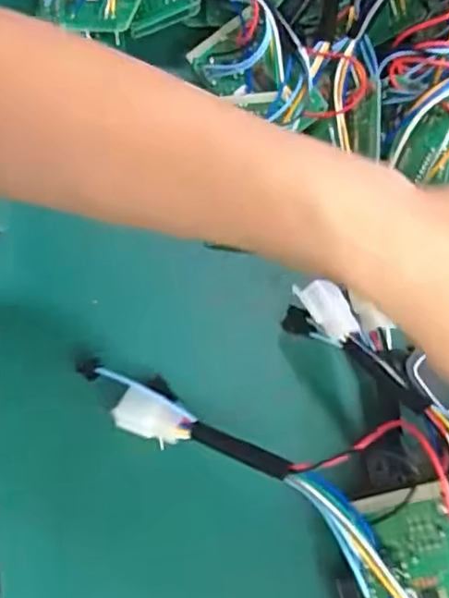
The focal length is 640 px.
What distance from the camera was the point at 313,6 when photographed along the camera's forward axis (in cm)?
36.0

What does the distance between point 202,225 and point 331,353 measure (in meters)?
0.132

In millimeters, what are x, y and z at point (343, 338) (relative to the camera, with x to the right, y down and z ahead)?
(58, 19, 306)

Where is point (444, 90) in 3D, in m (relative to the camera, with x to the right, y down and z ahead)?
(0.112, -0.106, 0.313)

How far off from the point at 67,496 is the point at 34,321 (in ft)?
0.295

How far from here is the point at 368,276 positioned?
0.657ft

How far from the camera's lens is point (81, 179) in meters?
0.233

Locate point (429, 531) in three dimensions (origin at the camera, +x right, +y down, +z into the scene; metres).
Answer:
(0.080, 0.090, 0.248)

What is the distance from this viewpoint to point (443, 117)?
0.318 meters

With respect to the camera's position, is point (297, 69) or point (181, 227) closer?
point (181, 227)

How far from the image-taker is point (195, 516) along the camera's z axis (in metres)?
0.321

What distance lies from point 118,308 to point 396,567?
178 millimetres

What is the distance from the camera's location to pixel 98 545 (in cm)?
31.9

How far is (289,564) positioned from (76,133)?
220 millimetres

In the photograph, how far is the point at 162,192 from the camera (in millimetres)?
223

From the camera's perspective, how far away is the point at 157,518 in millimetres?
322

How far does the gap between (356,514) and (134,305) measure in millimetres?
150

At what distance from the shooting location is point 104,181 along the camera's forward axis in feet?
0.755

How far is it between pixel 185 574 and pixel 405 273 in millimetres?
198
